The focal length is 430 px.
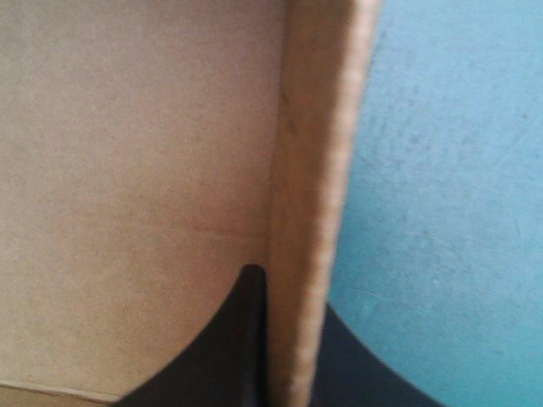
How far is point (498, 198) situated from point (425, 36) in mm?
85

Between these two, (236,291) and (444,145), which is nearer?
(236,291)

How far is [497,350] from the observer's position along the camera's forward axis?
0.22 metres

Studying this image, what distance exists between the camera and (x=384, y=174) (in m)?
0.21

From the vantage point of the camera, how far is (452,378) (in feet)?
0.73

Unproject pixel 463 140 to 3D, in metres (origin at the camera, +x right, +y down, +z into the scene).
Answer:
(0.093, -0.030, 0.207)

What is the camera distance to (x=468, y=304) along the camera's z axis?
0.22 m

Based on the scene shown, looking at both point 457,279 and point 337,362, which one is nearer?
point 337,362

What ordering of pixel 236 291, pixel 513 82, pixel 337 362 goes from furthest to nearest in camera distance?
1. pixel 513 82
2. pixel 236 291
3. pixel 337 362

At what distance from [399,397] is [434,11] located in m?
0.19

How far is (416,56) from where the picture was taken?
204 mm

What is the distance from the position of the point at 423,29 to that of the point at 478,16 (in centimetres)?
2.5

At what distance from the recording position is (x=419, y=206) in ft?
0.70

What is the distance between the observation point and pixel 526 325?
215 mm

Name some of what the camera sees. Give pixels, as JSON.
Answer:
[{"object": "wall", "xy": [319, 127]}]

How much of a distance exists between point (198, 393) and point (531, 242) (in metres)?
0.20

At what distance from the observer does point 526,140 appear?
0.20m

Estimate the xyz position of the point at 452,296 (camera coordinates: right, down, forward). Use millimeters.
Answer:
(90, 46, 217)
